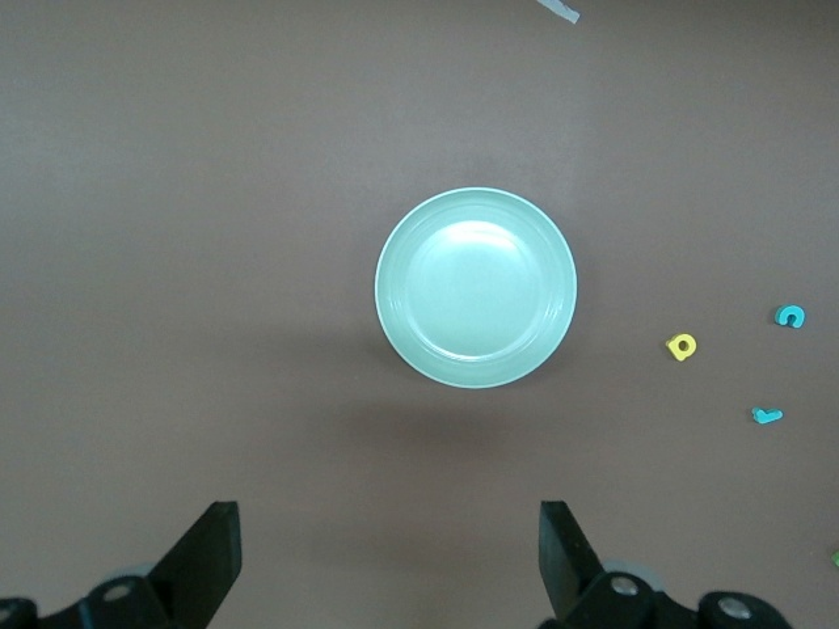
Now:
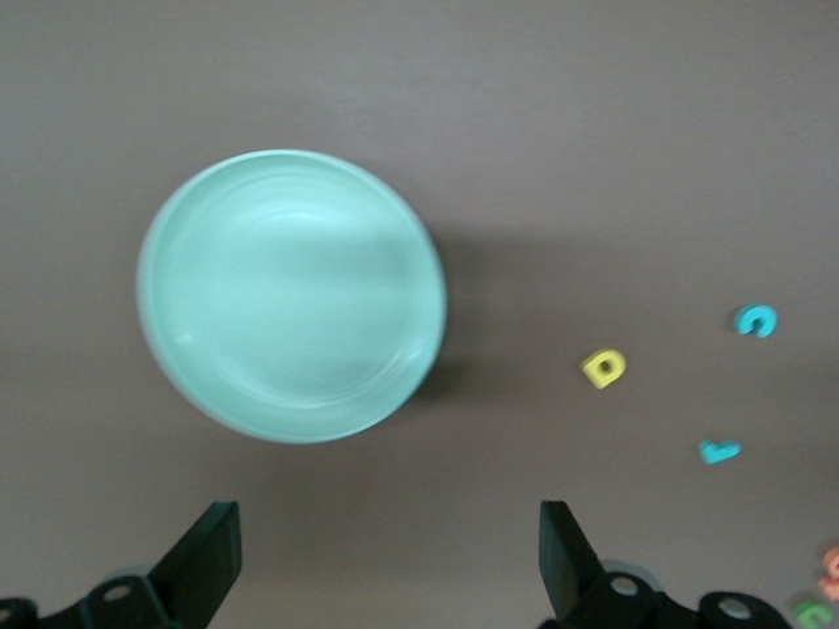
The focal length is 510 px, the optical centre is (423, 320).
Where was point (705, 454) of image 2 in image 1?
[757, 416]
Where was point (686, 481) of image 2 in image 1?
[742, 439]
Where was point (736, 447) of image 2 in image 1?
[779, 413]
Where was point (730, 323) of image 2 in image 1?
[772, 317]
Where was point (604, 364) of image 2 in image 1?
[682, 343]
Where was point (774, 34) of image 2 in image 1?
[793, 127]
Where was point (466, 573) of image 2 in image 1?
[573, 507]
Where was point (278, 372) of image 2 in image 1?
[452, 339]
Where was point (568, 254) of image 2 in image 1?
[657, 264]
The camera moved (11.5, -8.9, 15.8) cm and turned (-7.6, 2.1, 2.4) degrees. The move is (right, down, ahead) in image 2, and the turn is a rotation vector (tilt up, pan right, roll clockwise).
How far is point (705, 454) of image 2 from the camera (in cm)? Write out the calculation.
Same point in image 1: (757, 416)
Lens distortion: small
With the camera's turn undone = (757, 416) rotated by (7.6, -2.1, -2.4) degrees = (729, 333)
Shift in y = 333 − 454 = -121 px
Pixels from centre = 333 − 320 = 13 px
Depth = (focal length × move down − pixels from centre × move ahead) / shift = (510 × (-8.9) − 13 × 15.8) / (-121) = (-4539 − 205.4) / (-121) = -4744.4 / (-121) = 39.2 cm
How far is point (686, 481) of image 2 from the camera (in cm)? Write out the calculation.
Same point in image 1: (742, 439)
Lens distortion: small
With the camera's turn undone = (742, 439) rotated by (7.6, -2.1, -2.4) degrees = (714, 355)
Shift in y = 355 − 481 = -126 px
Pixels from centre = 355 − 320 = 35 px
Depth = (focal length × move down − pixels from centre × move ahead) / shift = (510 × (-8.9) − 35 × 15.8) / (-126) = (-4539 − 553) / (-126) = -5092 / (-126) = 40.4 cm
